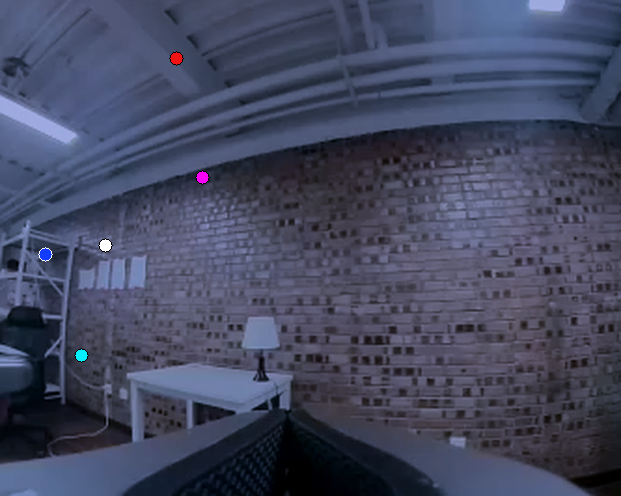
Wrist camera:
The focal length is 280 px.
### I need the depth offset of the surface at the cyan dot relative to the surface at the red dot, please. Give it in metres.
0.66

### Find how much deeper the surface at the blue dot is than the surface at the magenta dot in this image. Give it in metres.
0.53

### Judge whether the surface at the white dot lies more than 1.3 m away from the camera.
yes

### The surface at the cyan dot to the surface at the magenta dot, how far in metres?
2.17

